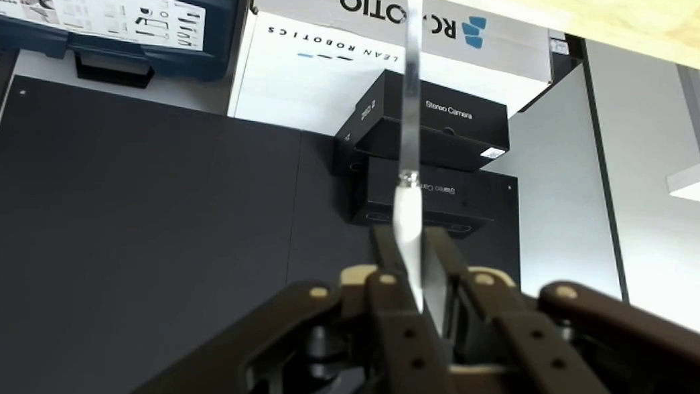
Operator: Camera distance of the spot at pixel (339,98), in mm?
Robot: 741
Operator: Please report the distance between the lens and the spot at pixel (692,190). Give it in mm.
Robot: 593
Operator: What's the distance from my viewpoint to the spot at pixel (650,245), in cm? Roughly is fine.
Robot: 107
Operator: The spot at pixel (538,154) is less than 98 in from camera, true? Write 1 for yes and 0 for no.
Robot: 1
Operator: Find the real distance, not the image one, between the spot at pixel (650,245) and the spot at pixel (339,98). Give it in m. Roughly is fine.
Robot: 0.76
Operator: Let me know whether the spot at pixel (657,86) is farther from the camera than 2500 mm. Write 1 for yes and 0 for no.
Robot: 0
